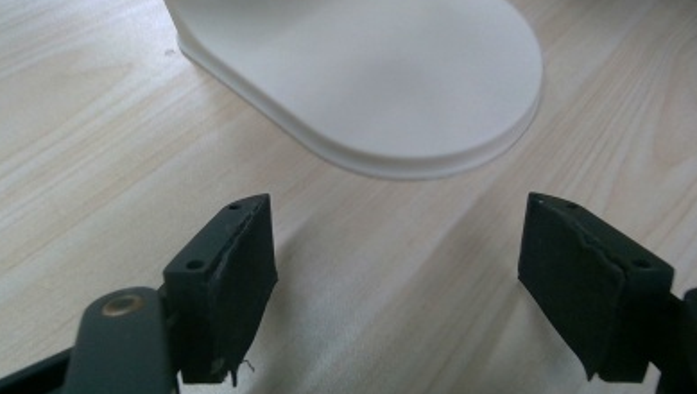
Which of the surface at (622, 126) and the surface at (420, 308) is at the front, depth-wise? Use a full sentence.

Measured from the camera, the closer of the surface at (622, 126) and the surface at (420, 308) is the surface at (420, 308).

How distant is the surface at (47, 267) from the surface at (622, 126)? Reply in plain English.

Straight-line distance, the surface at (622, 126) to the surface at (47, 267): 212 millimeters.

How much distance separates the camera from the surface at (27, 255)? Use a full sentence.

The range from the camera to the surface at (27, 255) is 126 millimeters.

